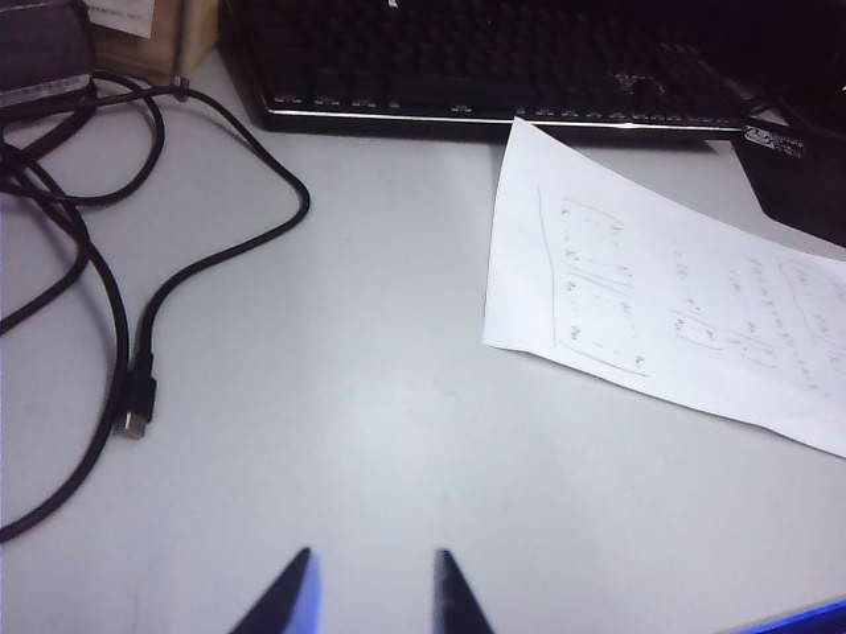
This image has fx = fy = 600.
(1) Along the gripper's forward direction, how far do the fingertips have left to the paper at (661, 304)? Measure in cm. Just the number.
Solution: 25.6
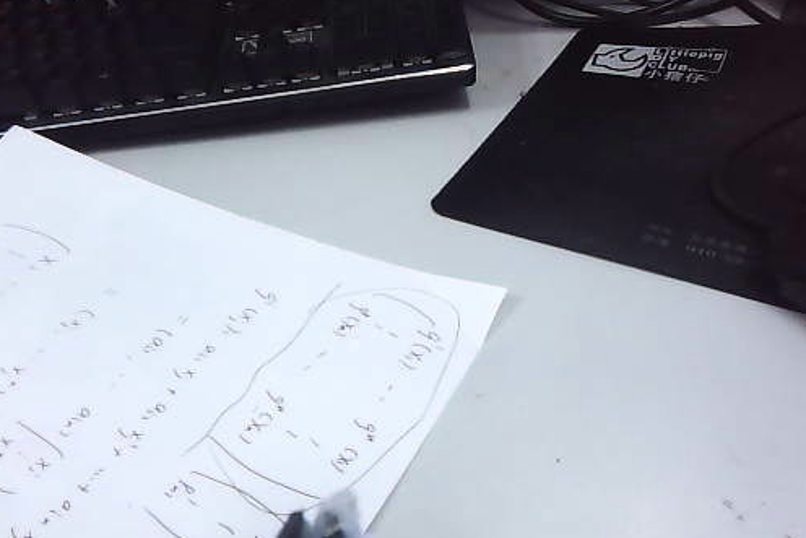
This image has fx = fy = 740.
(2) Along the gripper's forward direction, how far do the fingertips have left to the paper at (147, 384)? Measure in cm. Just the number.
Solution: 14.5
